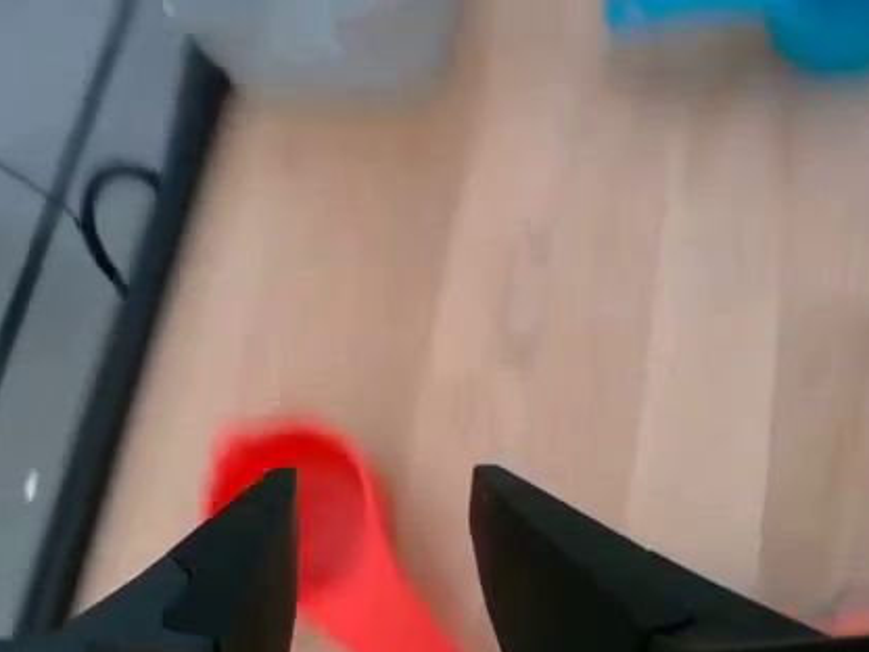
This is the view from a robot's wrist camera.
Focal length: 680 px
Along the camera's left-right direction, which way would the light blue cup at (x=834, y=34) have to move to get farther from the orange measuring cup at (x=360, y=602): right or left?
right
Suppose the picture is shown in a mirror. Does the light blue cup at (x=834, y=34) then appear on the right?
no
